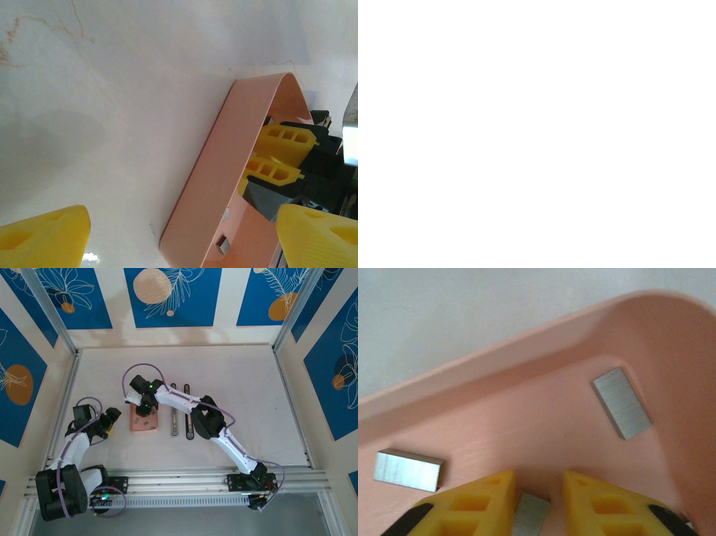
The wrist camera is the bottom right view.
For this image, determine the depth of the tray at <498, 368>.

6 centimetres

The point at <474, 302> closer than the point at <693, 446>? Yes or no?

no

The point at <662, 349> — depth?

6 centimetres

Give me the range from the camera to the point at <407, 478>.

9 centimetres

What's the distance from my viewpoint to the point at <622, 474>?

9 centimetres

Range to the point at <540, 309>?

9 centimetres

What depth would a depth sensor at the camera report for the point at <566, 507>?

8 centimetres

